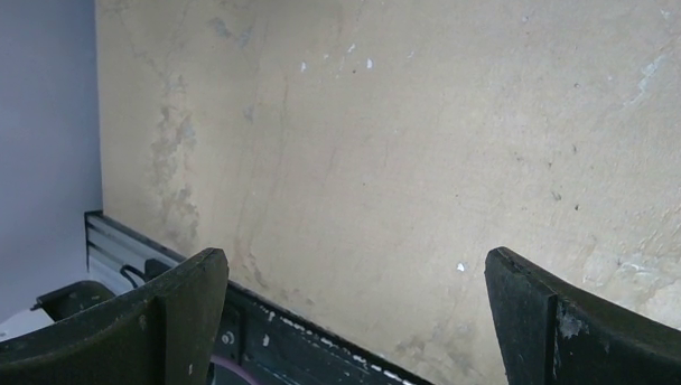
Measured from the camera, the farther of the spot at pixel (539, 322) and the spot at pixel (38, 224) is the spot at pixel (38, 224).
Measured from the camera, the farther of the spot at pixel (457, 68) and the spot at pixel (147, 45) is the spot at pixel (147, 45).
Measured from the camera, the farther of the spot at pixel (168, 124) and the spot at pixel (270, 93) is the spot at pixel (168, 124).
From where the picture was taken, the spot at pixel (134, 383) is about ninety millimetres away.
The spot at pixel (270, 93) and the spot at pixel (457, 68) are one hundred ninety millimetres apart.
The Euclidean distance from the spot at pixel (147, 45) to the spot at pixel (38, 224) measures three hundred seventeen millimetres.
